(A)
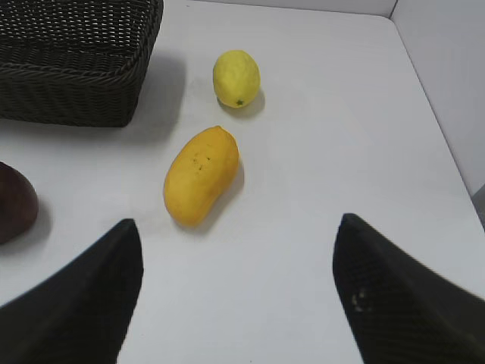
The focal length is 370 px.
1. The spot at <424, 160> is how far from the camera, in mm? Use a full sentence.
Looking through the camera, the spot at <424, 160> is about 470 millimeters away.
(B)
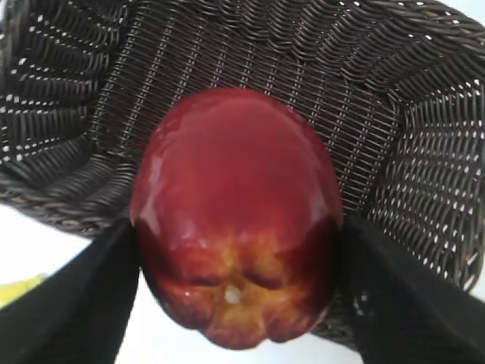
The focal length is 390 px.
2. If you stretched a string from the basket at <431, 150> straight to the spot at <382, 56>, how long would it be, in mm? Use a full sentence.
A straight line from the basket at <431, 150> to the spot at <382, 56> would be 68 millimeters long.
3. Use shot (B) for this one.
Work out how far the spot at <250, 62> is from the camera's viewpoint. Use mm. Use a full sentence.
From the lens, the spot at <250, 62> is about 271 millimeters away.
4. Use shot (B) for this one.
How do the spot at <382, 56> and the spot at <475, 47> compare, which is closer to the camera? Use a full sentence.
Of the spot at <382, 56> and the spot at <475, 47>, nearest the camera position is the spot at <475, 47>.
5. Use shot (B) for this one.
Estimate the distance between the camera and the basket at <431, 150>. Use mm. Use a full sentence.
Measured from the camera, the basket at <431, 150> is 250 millimeters away.
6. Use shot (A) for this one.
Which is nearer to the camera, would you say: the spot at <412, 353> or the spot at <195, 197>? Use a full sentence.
Measured from the camera, the closer of the spot at <412, 353> and the spot at <195, 197> is the spot at <412, 353>.
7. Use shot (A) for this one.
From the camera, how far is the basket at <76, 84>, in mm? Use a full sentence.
In camera coordinates, the basket at <76, 84> has a depth of 384 millimeters.
